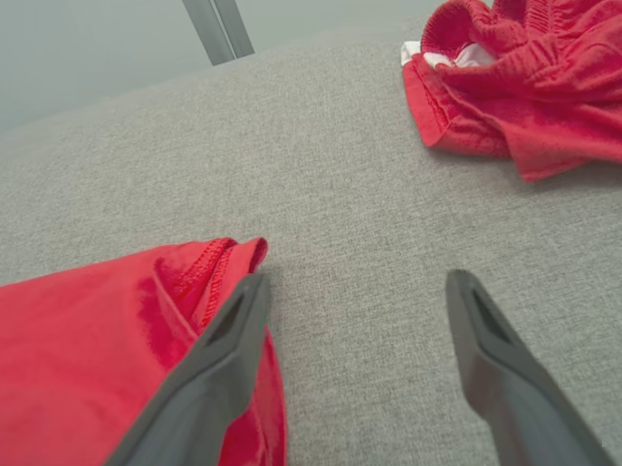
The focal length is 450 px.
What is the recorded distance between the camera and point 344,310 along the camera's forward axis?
0.184 m

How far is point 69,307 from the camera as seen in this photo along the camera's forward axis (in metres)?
0.209

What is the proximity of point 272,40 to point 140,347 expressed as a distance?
0.667 m

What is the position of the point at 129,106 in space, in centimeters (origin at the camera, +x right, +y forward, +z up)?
(-16.0, 40.8, 11.1)

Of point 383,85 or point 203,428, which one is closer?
point 203,428

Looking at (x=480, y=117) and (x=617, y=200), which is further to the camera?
(x=480, y=117)

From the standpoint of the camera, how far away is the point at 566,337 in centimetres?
15.3

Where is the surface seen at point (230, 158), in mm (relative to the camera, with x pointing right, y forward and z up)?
(-49, 282, 46)

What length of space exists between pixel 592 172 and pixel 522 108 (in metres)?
0.043

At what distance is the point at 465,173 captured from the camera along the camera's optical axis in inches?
8.55

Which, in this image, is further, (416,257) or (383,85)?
(383,85)

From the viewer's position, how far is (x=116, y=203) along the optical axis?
0.924 ft

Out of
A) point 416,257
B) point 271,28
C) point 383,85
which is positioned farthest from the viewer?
point 271,28

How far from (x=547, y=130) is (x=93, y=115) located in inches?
14.86

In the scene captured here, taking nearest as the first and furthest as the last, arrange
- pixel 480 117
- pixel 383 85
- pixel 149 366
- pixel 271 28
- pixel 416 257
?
1. pixel 149 366
2. pixel 416 257
3. pixel 480 117
4. pixel 383 85
5. pixel 271 28

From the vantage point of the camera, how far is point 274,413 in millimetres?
155

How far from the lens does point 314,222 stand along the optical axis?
0.729ft

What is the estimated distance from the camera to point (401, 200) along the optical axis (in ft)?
0.708

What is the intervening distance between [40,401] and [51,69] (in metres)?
0.726

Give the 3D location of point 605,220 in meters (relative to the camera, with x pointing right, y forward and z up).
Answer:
(0.123, 0.179, 0.005)

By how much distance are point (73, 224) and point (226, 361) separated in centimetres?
23.5

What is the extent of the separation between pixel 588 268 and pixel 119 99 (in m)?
0.422

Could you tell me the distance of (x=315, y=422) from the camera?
0.520 feet
